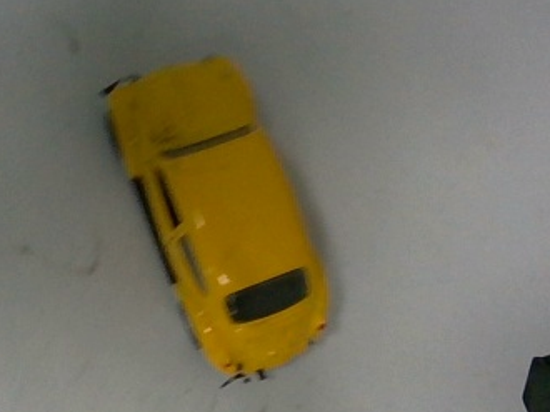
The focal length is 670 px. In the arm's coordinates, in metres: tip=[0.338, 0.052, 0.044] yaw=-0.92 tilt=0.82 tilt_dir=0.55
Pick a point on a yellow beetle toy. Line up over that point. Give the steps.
Yellow beetle toy: at (219, 216)
Where the gripper would land: (157, 405)
Offset right in the image ≈ 0.013 m
Offset up in the image ≈ 0.053 m
Image right, in the arm's axes = (cos(yaw), sin(yaw)) = (cos(-0.92), sin(-0.92)) = (0.606, -0.796)
Image up, in the arm's axes = (-sin(yaw), cos(yaw)) = (0.796, 0.606)
Move = offset right × image right + offset up × image up = 0.013 × (0.606, -0.796) + 0.053 × (0.796, 0.606) = (0.050, 0.022) m
New position = tip + move = (0.338, 0.052) + (0.050, 0.022) = (0.388, 0.074) m
Length of the move = √(0.050² + 0.022²) = 0.055 m
Lined up already (within 0.02 m)? 0.055 ≥ 0.02, so no
